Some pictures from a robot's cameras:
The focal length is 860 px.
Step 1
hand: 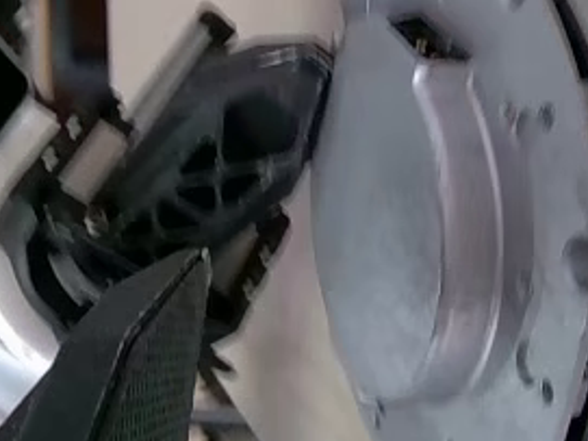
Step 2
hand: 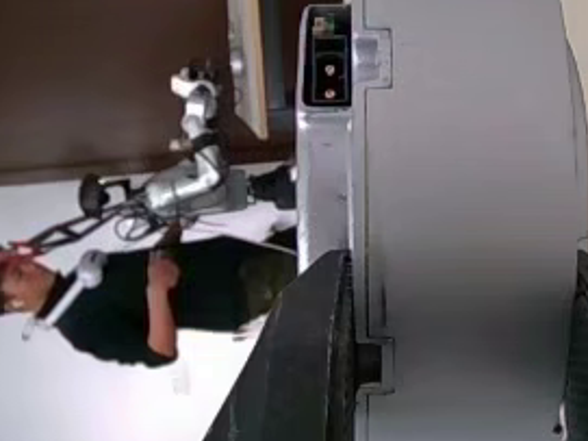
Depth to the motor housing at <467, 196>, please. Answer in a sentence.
Seen from the camera, the motor housing at <467, 196> lies at a depth of 0.087 m.
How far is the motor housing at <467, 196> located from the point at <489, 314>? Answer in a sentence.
In the real scene, the motor housing at <467, 196> and the point at <489, 314> are separated by 0.013 m, point to point.
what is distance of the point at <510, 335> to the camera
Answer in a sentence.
The point at <510, 335> appears at a camera distance of 0.090 m.
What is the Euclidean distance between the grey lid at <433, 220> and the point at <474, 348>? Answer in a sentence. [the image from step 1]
The grey lid at <433, 220> and the point at <474, 348> sit about 0.015 m from each other.
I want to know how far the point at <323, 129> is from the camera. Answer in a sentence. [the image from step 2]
The point at <323, 129> lies at roughly 0.098 m from the camera.
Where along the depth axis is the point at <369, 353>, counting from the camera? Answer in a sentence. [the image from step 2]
The distance from the camera to the point at <369, 353> comes out to 0.092 m.
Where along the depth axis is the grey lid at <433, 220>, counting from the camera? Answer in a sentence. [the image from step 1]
Seen from the camera, the grey lid at <433, 220> lies at a depth of 0.099 m.
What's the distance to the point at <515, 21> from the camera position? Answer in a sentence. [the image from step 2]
As far as I can tell, the point at <515, 21> is 0.090 m from the camera.
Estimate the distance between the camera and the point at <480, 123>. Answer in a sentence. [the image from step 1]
Seen from the camera, the point at <480, 123> lies at a depth of 0.096 m.
